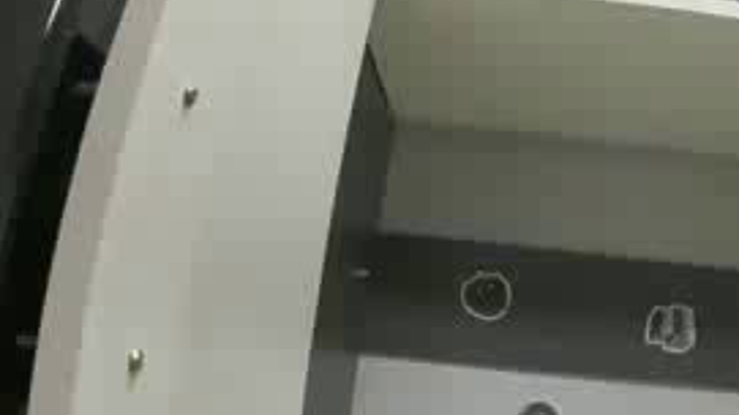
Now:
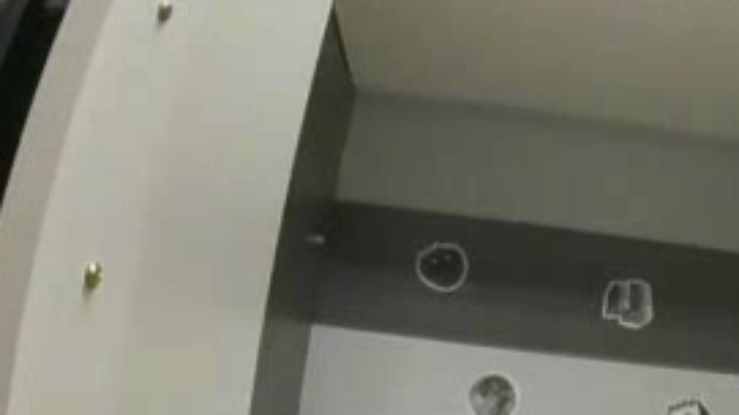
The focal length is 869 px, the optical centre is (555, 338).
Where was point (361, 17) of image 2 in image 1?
[395, 54]
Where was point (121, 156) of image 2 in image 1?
[156, 239]
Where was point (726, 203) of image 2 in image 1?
out of view
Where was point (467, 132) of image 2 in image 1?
[508, 160]
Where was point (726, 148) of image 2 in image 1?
out of view
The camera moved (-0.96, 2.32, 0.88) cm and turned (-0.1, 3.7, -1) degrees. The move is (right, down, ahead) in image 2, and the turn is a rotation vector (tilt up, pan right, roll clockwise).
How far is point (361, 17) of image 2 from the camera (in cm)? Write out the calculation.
Match in image 1: (395, 54)
Lens distortion: too large to triangulate
Depth by eye: about 58.3 cm
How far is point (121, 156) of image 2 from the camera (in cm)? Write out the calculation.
Match in image 1: (156, 239)
Lens distortion: too large to triangulate
Depth by eye: about 22.6 cm
